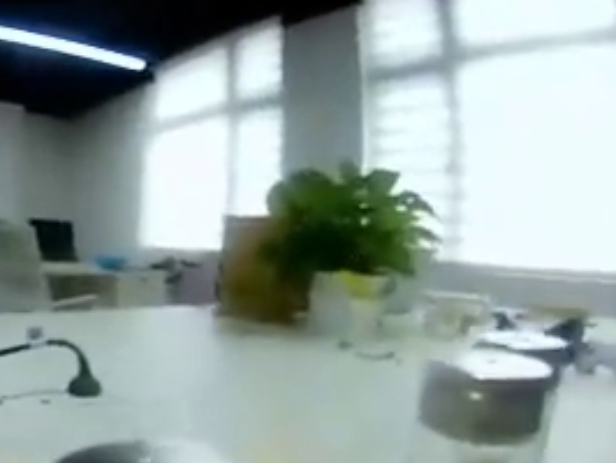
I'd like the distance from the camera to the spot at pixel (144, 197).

4.282 m

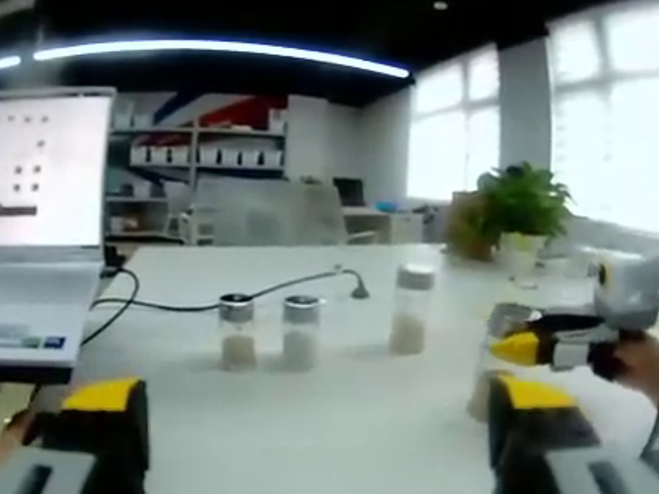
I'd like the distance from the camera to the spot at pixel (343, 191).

3.630 m

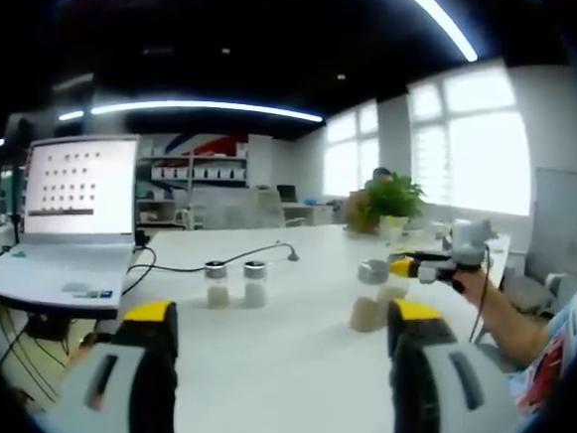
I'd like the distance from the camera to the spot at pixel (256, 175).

5.304 m

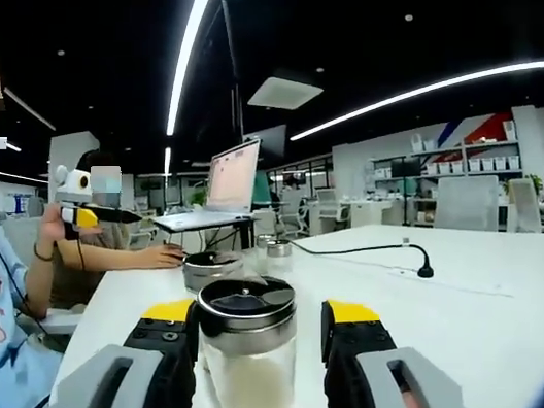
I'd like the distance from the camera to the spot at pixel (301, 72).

2.732 m

